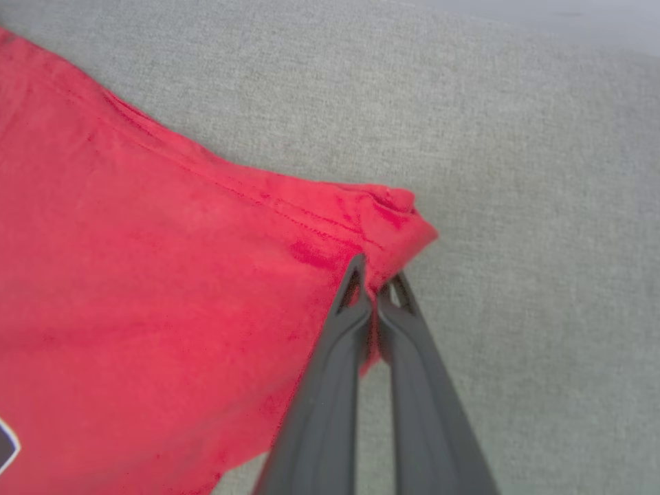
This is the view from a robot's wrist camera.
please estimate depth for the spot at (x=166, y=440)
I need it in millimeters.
approximately 155 mm

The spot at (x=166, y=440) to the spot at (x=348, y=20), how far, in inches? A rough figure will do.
approximately 10 in

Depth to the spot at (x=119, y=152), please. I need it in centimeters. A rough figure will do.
approximately 18 cm

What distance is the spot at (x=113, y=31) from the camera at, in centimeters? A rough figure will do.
approximately 20 cm

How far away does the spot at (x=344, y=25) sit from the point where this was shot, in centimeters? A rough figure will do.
approximately 20 cm

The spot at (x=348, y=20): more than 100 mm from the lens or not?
yes

